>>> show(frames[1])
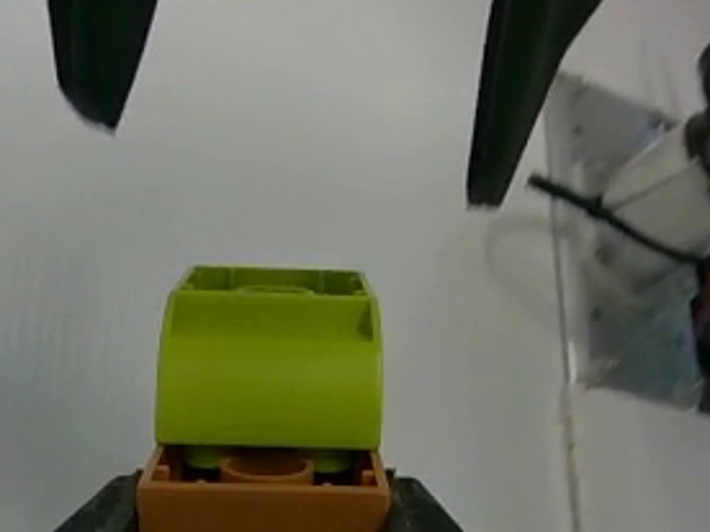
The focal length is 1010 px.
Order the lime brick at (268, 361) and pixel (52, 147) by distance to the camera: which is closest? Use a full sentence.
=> Checking the lime brick at (268, 361) against pixel (52, 147), the one with less depth is the lime brick at (268, 361).
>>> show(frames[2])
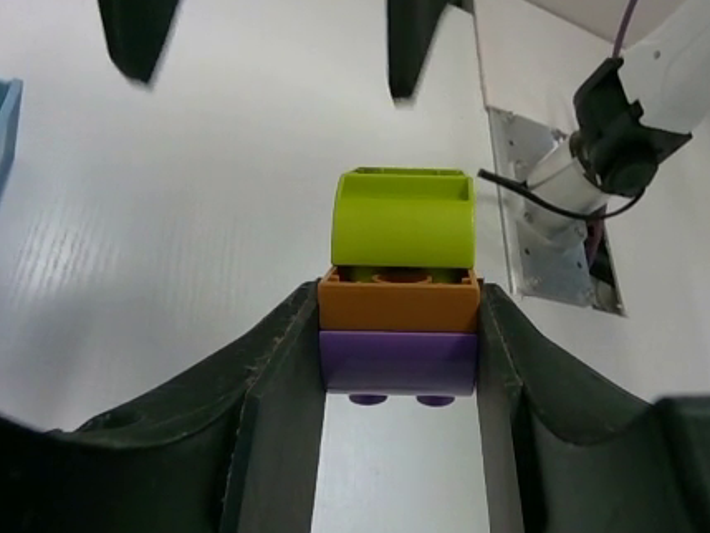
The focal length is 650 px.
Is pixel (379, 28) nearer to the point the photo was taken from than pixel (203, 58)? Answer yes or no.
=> No
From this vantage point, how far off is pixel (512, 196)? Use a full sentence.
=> In this image, the depth of pixel (512, 196) is roughly 0.58 m.
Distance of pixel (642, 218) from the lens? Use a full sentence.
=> In camera coordinates, pixel (642, 218) has a depth of 0.66 m.
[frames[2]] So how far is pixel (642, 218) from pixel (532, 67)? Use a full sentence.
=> From pixel (642, 218) to pixel (532, 67) it is 0.20 m.
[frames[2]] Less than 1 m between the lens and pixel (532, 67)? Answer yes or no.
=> Yes
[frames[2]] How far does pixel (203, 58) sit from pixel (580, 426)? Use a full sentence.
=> The distance separating pixel (580, 426) and pixel (203, 58) is roughly 0.49 m.
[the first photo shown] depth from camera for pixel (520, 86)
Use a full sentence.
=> The distance from the camera to pixel (520, 86) is 0.14 m.
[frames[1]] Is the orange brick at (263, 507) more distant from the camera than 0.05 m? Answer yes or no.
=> Yes
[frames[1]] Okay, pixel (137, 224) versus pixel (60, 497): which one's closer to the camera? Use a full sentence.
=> From the camera's viewpoint, the closer of pixel (137, 224) and pixel (60, 497) is pixel (60, 497).
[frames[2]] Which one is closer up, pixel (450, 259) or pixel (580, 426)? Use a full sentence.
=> Of pixel (450, 259) and pixel (580, 426), the camera is closer to pixel (580, 426).
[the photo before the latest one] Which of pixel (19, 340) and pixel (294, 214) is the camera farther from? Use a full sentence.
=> Measured from the camera, the farther of pixel (19, 340) and pixel (294, 214) is pixel (294, 214).
